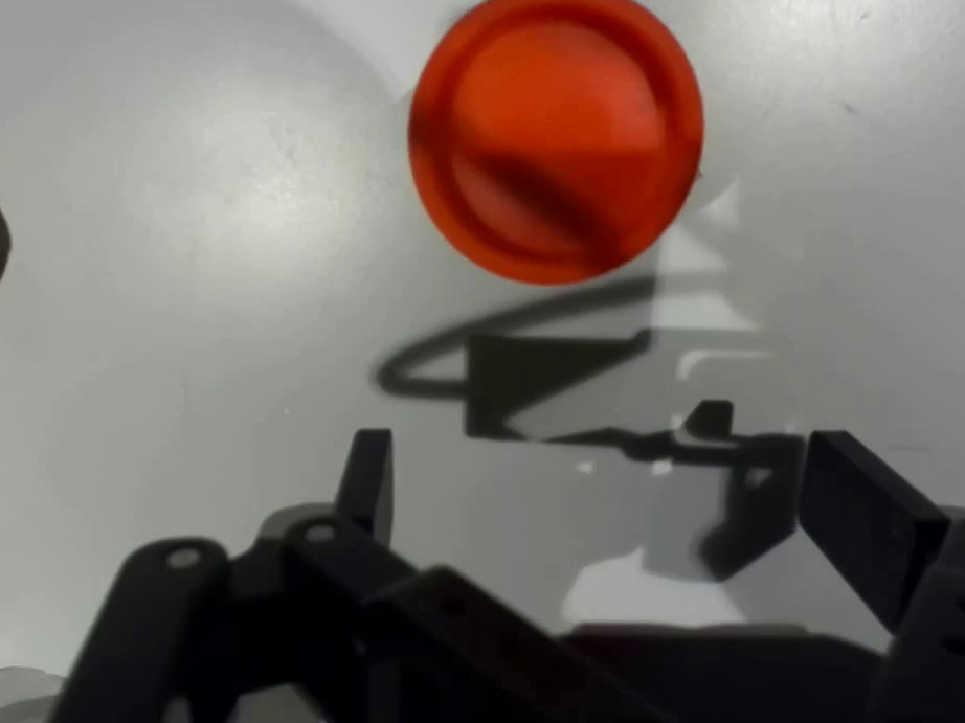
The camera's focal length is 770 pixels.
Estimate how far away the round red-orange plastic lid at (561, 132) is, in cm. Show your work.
Actual span ≈ 5.1 cm
Edge pixels: (407, 132), (703, 132)
Apparent span = 703 − 407 = 296 px
Depth = focal length × actual span ÷ apparent span = 770 × 5.1 ÷ 296 = 13.3 cm
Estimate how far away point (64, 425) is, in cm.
22.2
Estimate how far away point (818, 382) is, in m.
0.19
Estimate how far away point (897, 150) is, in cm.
17.6
